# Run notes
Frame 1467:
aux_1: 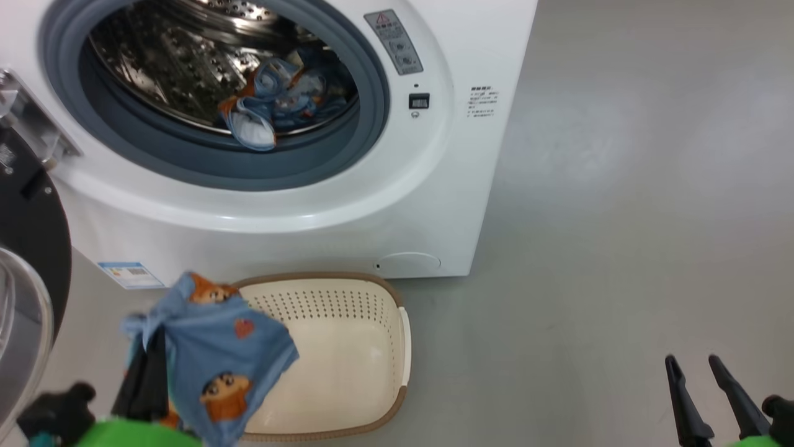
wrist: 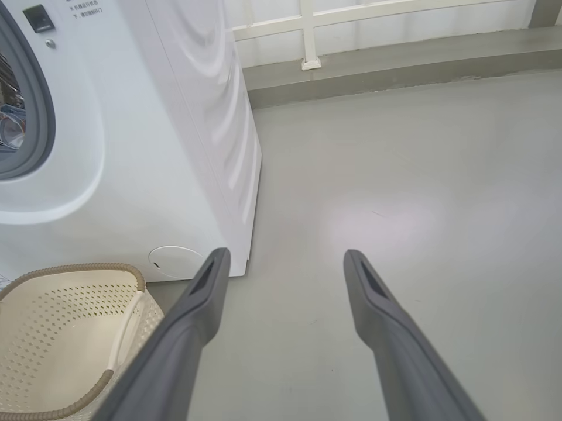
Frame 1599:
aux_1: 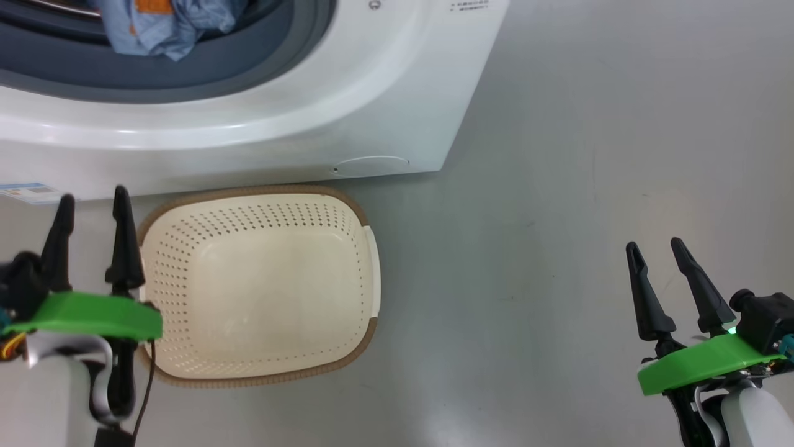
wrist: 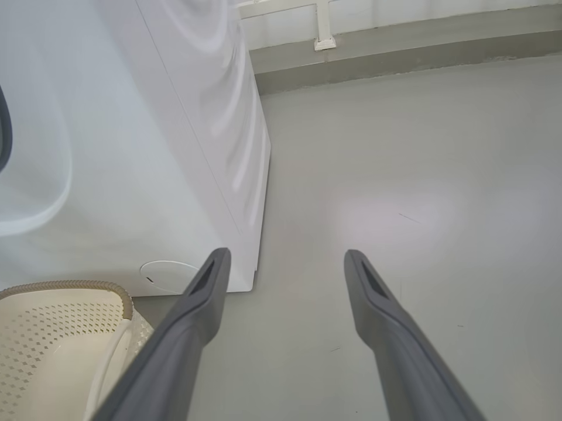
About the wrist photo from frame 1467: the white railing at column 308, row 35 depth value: 94.4 cm.
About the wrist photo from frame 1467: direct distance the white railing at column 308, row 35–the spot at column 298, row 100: 21.0 cm.
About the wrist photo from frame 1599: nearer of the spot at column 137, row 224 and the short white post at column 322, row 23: The spot at column 137, row 224.
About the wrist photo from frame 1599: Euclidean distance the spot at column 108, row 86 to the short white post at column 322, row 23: 85.1 cm.
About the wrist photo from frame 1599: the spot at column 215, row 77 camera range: 35.4 cm.
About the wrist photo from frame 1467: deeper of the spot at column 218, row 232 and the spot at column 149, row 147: The spot at column 218, row 232.
